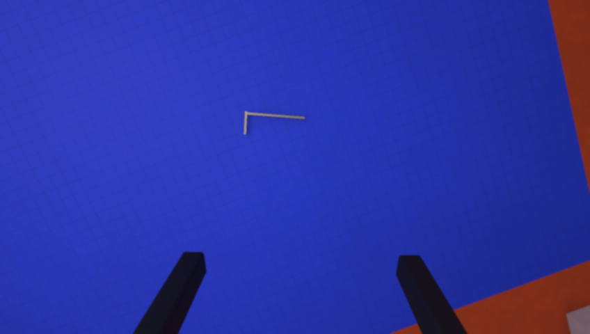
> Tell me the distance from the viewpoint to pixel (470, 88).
Roughly 9.3 inches
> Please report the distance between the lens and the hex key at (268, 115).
Roughly 9.0 inches
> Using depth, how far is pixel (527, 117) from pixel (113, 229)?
Roughly 14.9 inches
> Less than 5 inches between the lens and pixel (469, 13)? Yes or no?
No
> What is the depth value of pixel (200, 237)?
Roughly 9.6 inches
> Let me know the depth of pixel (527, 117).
Roughly 9.5 inches
